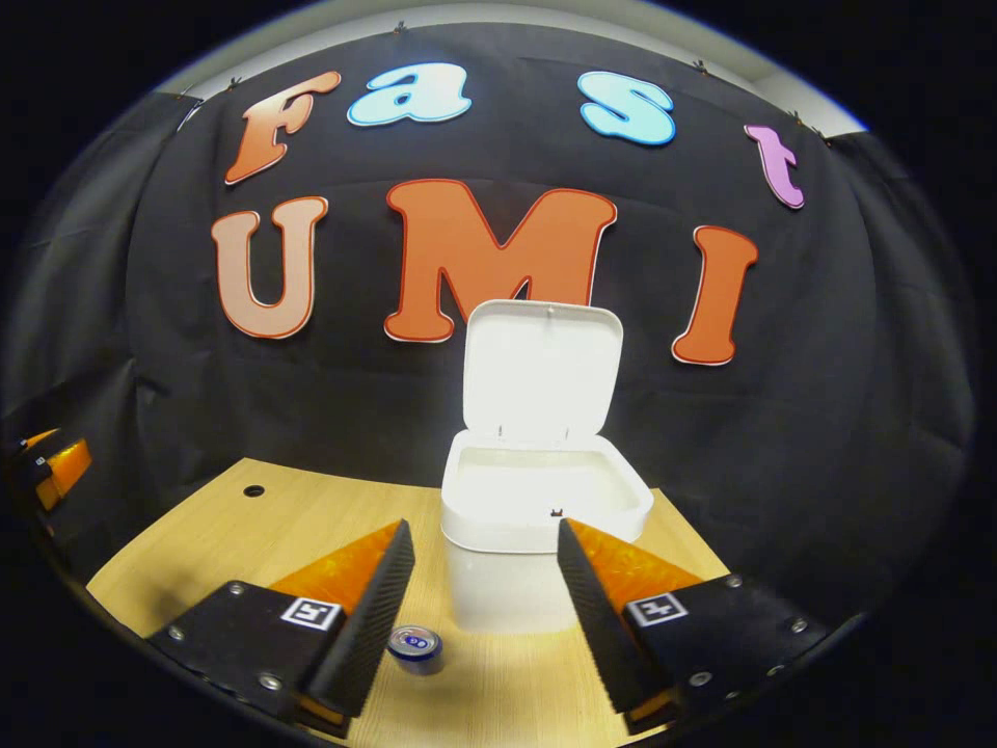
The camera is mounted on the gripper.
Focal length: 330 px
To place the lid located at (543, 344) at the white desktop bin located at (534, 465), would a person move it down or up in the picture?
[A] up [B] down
B

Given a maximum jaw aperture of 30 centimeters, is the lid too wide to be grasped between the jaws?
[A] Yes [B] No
B

